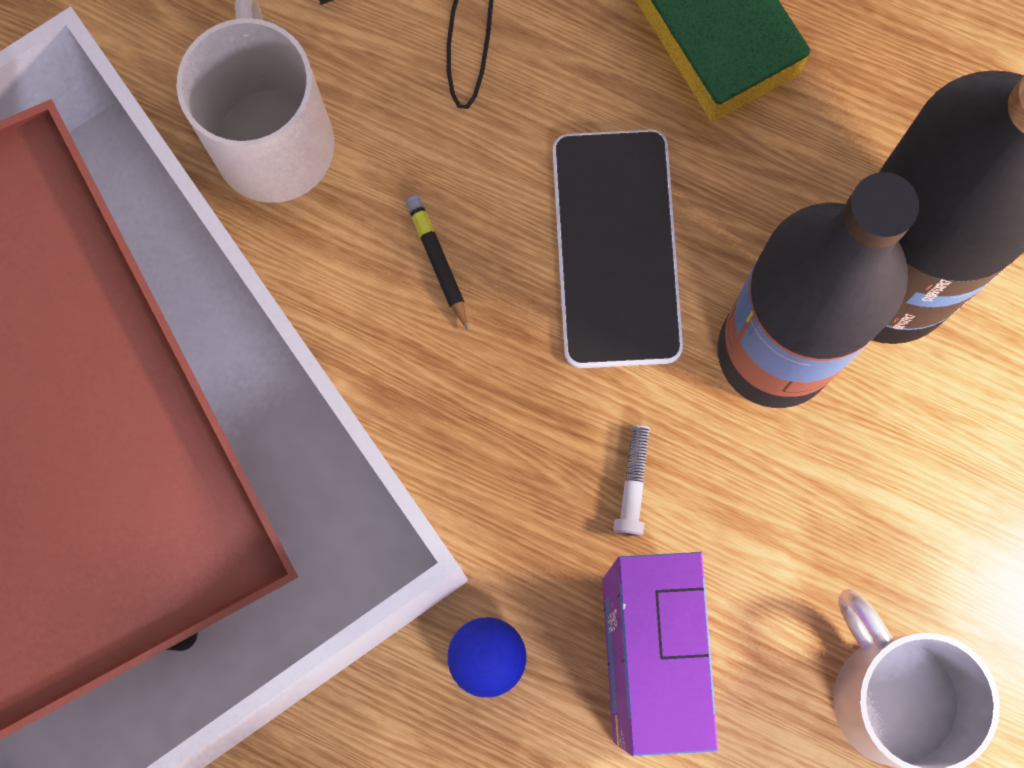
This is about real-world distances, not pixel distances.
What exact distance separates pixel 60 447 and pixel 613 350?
34.0 centimetres

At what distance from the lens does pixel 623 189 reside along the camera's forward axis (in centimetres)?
98.4

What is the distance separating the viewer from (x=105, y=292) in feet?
2.850

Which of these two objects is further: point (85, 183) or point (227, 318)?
point (227, 318)

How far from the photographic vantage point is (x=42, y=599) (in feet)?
2.801

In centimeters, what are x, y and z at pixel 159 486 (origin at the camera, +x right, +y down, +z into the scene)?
(-20.2, 5.9, 87.4)

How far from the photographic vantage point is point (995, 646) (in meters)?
0.934

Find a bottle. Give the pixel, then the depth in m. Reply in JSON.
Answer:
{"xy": [819, 293], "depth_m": 0.753}

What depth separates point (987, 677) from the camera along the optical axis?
853 mm

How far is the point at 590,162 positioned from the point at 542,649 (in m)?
0.313

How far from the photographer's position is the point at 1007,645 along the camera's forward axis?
93.4cm

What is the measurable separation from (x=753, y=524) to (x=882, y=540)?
8.0 cm

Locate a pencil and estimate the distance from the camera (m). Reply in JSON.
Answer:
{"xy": [437, 257], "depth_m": 0.975}

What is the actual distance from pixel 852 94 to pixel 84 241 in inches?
19.66

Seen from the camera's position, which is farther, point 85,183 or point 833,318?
point 85,183

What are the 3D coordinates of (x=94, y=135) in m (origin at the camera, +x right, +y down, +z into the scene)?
(-0.274, -0.163, 1.001)

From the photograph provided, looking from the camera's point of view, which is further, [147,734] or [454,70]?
[454,70]

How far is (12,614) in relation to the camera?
84.9 centimetres

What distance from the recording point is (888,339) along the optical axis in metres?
0.960
